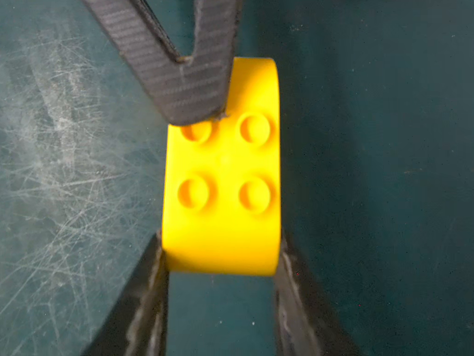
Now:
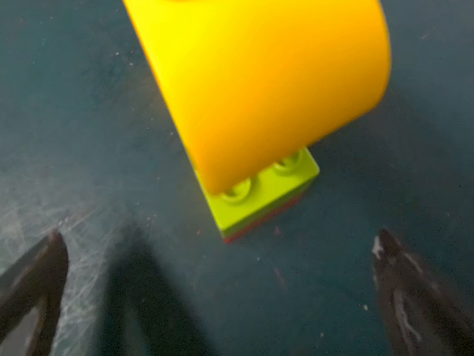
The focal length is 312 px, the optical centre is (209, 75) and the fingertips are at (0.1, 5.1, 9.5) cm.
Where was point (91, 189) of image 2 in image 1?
[122, 160]
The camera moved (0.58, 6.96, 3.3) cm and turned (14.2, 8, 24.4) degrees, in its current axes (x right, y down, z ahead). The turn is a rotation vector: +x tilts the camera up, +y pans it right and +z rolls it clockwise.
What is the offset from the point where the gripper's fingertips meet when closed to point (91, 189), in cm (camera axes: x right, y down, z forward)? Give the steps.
Same point in image 1: (122, 160)
Lens distortion: small
Corrected for the turn = (122, 160) rotated by (-14.2, -8, -24.4) degrees = (129, 300)
Disparity in y = 300 - 189 = 111 px
Pixels from centre = 300 - 75 = 225 px
Depth = (focal length * move down - pixels from centre * move ahead) / disparity = (312 * 6.96 - 225 * 3.3) / 111 = (2171.52 - 742.5) / 111 = 1429.02 / 111 = 12.9 cm
Right of the camera ≈ -4.9 cm
Down from the camera ≈ 4.4 cm
Offset = (right, down, depth) - fingertips = (-4.9, 4.4, 12.9) - (0.1, 5.1, 9.5) = (-5.0, -0.7, 3.4) cm
Between the fingers? no
